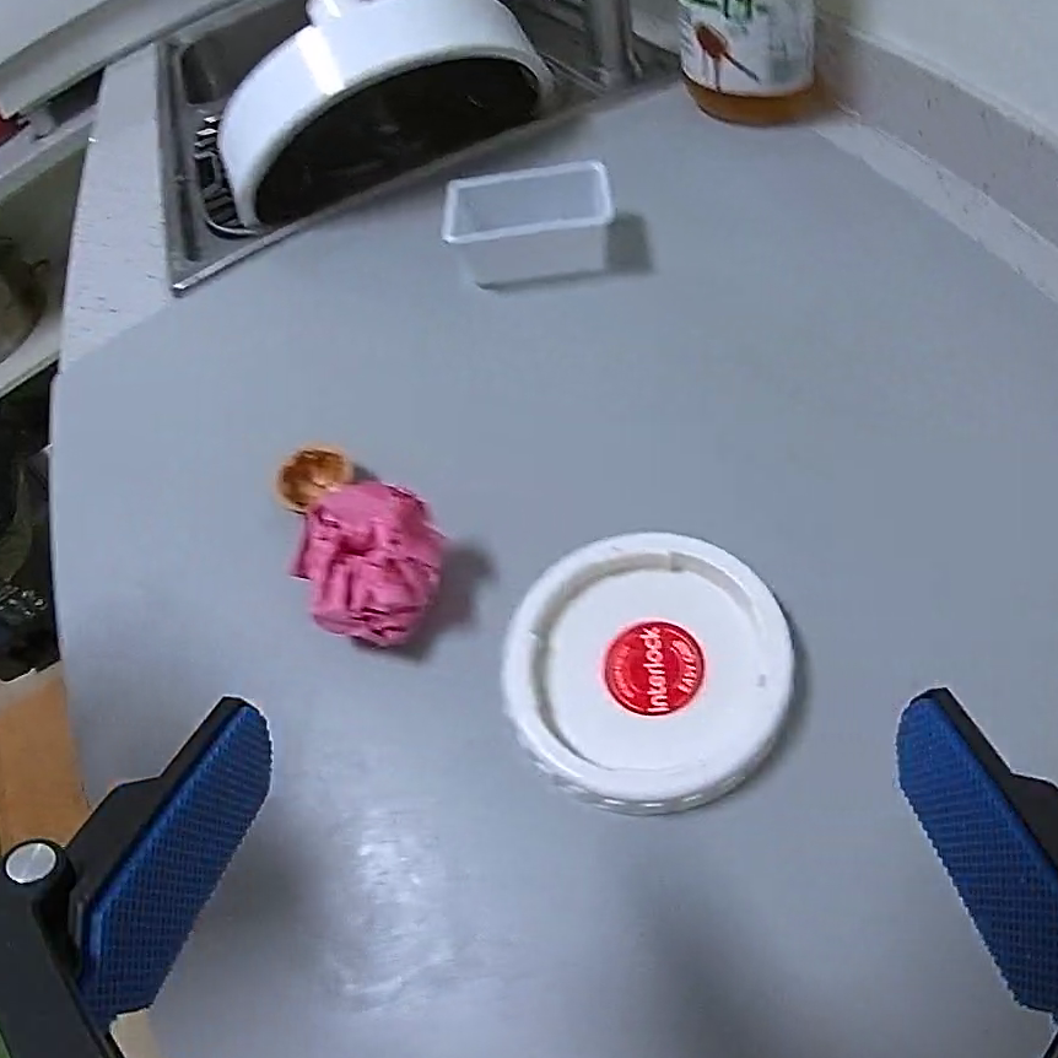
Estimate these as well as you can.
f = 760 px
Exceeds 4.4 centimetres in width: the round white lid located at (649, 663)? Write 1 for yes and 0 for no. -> 1
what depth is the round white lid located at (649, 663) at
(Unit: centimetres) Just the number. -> 24.4
